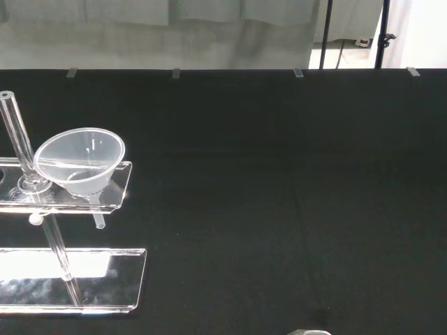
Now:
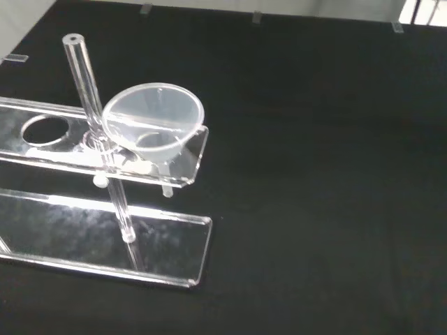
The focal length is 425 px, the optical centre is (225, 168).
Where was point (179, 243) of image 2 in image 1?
[117, 274]
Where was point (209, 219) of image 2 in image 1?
[144, 250]
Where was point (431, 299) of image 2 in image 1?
[341, 292]
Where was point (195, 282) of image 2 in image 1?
[134, 307]
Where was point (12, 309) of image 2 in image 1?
out of view
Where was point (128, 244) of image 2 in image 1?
[67, 282]
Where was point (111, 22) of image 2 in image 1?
[40, 86]
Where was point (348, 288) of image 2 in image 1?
[271, 293]
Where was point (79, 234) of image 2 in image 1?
[19, 280]
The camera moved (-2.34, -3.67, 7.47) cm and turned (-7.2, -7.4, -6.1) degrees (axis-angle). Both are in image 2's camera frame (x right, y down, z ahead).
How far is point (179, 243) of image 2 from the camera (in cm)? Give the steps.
Match in image 1: (117, 274)
Lens distortion: small
Without the rotation = (117, 274) rotated by (7.2, 7.4, 6.1) degrees = (168, 208)
Disparity in y = 208 - 243 = -35 px
Pixels from centre = 208 - 168 = 40 px
Depth = (focal length * move down - pixels from centre * move ahead) / disparity = (425 * (-3.67) - 40 * 7.47) / (-35) = (-1559.75 - 298.8) / (-35) = -1858.55 / (-35) = 53.1 cm
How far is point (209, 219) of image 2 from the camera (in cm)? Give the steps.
Match in image 1: (144, 250)
Lens distortion: small
Without the rotation = (144, 250) rotated by (7.2, 7.4, 6.1) degrees = (195, 189)
Disparity in y = 189 - 219 = -30 px
Pixels from centre = 189 - 168 = 21 px
Depth = (focal length * move down - pixels from centre * move ahead) / disparity = (425 * (-3.67) - 21 * 7.47) / (-30) = (-1559.75 - 156.87) / (-30) = -1716.62 / (-30) = 57.2 cm
